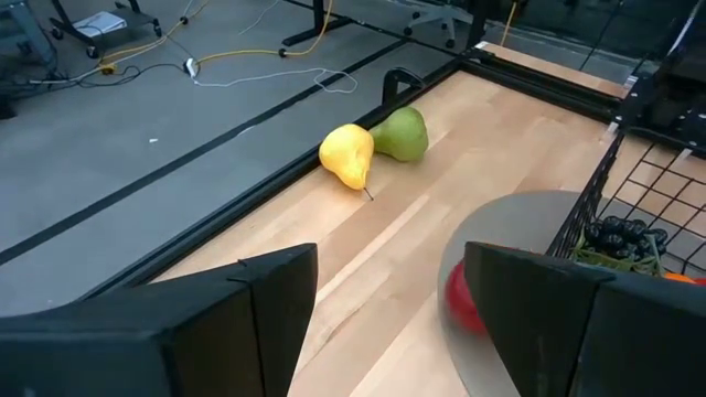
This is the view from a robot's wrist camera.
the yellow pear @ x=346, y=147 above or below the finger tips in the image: above
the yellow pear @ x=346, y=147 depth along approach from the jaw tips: 0.41 meters
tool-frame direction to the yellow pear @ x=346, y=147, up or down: down
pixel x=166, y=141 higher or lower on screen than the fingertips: higher
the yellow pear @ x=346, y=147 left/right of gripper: left
